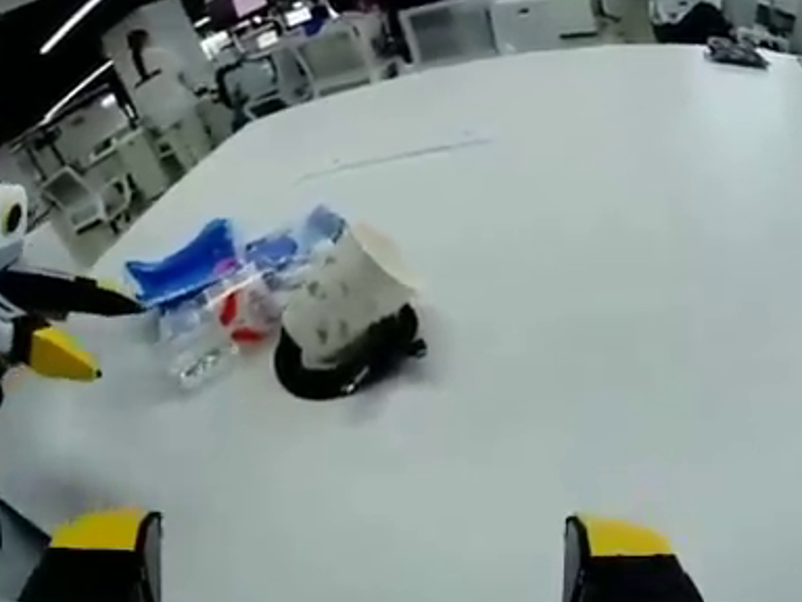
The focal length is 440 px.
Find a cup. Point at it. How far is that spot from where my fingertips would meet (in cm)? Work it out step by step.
Where the fingertips would meet: pixel (392, 505), depth ≈ 12.8 cm
Cup: pixel (358, 285), depth ≈ 25.7 cm
Forward = object depth − fingertip depth = 25.7 − 12.8 = 12.9 cm
Right of the fingertips ≈ -1.0 cm
Down from the fingertips ≈ -7.9 cm
Straight-line distance = √(forward² + right² + down²) = √(12.9² + (-1.0)² + (-7.9)²) = 15.2 cm
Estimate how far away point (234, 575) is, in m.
0.212
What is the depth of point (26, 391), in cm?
48.4
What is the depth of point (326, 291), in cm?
26.6
